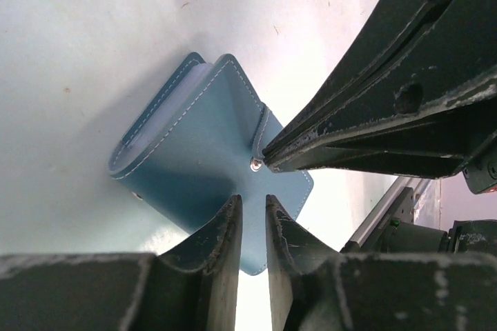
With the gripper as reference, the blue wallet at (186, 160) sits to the left.
